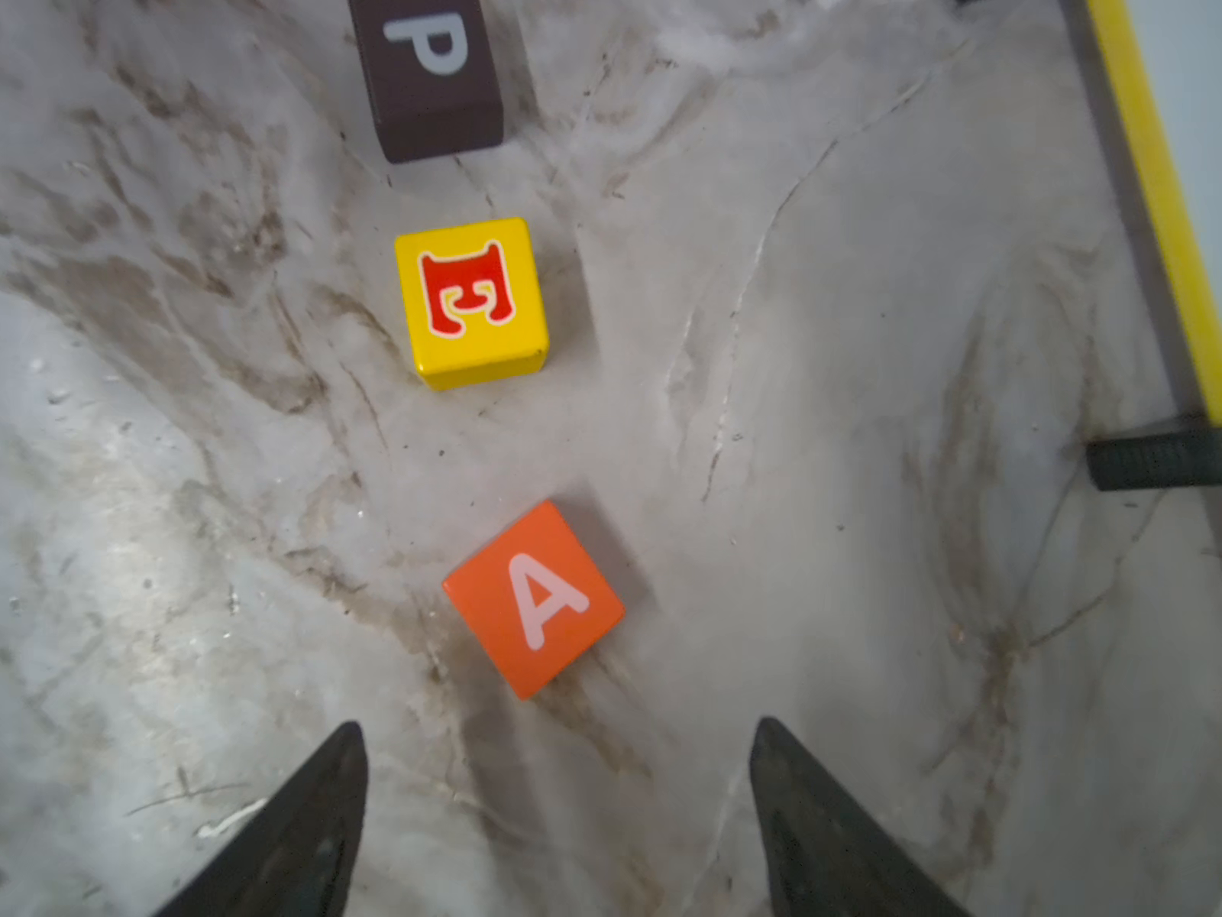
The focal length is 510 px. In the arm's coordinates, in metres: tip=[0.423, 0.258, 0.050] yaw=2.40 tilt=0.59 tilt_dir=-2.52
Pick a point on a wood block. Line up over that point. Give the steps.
Wood block: at (421, 40)
Spot straight below the gripper: (547, 694)
Gap right in the image ≈ -0.032 m
Gap up in the image ≈ 0.139 m
Image right, in the arm's axes = (cos(yaw), sin(yaw)) = (cos(2.40), sin(2.40)) = (-0.737, 0.675)
Image up, in the arm's axes = (-sin(yaw), cos(yaw)) = (-0.675, -0.737)
Move = gap right · image right + gap up · image up = -0.032 · (-0.737, 0.675) + 0.139 · (-0.675, -0.737) = (-0.070, -0.124) m
Target = tip + move = (0.423, 0.258) + (-0.070, -0.124) = (0.353, 0.134) m
Distance to move = √((-0.070)² + (-0.124)²) = 0.142 m
Lined up before the move (within 0.02 m)? 0.142 ≥ 0.02, so no
